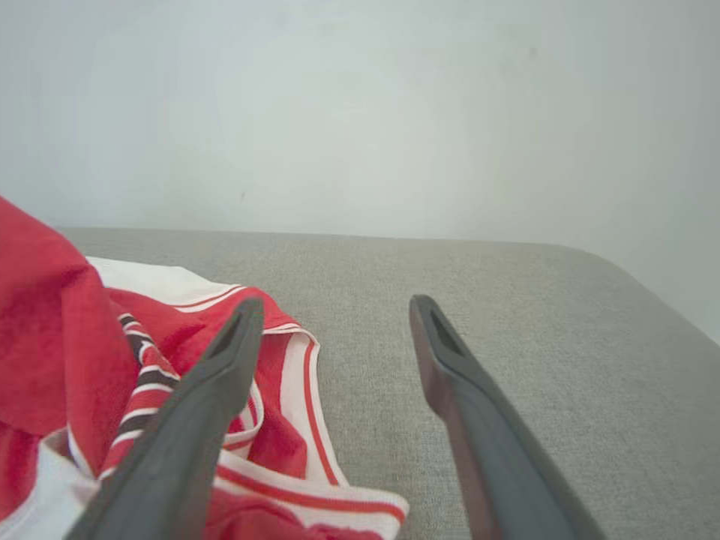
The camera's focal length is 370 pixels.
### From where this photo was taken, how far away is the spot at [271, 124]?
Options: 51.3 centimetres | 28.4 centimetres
51.3 centimetres

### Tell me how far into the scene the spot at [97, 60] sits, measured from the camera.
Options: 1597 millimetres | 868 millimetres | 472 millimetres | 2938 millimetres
472 millimetres

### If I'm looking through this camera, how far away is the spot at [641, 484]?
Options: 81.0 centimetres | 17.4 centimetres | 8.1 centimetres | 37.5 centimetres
17.4 centimetres

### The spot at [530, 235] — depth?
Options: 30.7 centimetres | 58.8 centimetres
58.8 centimetres

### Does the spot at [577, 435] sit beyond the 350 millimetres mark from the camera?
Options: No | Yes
No

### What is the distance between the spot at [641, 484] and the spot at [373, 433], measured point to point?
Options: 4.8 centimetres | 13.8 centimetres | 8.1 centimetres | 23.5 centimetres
13.8 centimetres

